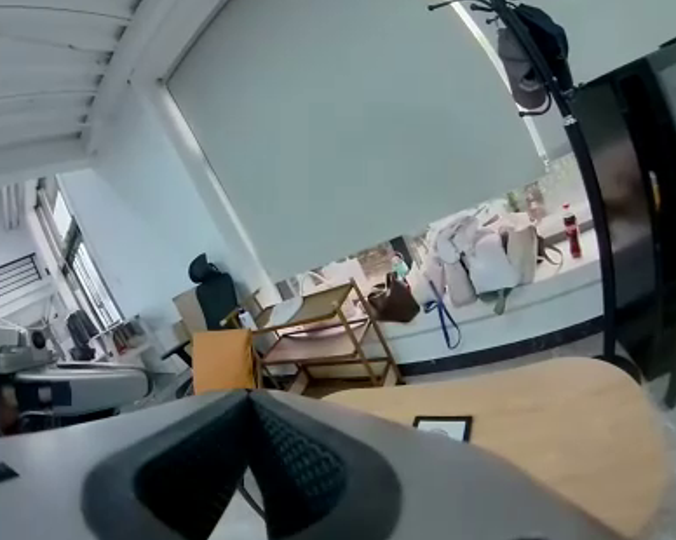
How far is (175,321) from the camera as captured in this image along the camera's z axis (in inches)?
86.52

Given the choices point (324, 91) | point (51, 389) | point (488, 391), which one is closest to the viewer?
point (51, 389)

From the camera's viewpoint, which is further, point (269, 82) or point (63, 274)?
point (63, 274)

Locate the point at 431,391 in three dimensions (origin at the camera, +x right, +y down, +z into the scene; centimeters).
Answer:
(29.4, 35.7, 78.4)

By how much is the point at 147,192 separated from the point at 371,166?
170.4 cm

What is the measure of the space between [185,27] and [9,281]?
6.134m

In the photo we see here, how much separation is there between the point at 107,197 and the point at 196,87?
4.944ft

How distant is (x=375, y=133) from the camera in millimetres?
1295

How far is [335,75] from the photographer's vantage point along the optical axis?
1.221 m

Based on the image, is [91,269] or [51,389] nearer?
[51,389]

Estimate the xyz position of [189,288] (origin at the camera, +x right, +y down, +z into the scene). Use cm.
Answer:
(-120.4, 15.8, 192.2)

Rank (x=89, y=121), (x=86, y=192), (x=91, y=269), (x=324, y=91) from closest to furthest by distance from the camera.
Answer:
(x=324, y=91)
(x=89, y=121)
(x=86, y=192)
(x=91, y=269)

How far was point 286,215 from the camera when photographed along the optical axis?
1631 millimetres

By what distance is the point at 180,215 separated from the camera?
1643 mm

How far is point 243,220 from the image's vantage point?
68.87 inches

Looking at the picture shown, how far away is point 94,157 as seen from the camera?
1.742 meters

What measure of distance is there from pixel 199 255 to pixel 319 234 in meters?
0.805

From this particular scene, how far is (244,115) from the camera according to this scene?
56.75 inches

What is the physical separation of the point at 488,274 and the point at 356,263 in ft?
2.877

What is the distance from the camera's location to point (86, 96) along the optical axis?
1.292 meters

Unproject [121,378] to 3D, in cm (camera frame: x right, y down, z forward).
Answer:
(-16.2, 8.9, 15.0)

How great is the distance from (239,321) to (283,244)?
1.982ft
